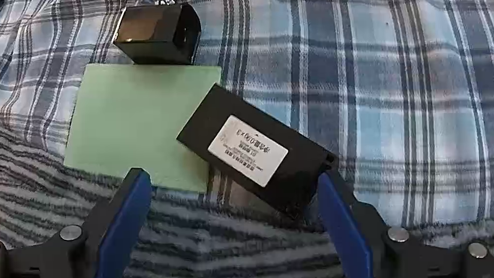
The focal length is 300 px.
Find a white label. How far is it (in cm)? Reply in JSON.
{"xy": [241, 147], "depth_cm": 12.9}
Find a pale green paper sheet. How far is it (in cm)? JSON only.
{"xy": [130, 114], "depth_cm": 16.8}
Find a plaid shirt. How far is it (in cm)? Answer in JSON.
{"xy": [464, 89], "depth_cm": 12.1}
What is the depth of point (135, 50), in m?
0.17
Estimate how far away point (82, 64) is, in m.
0.20
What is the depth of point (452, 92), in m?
0.12
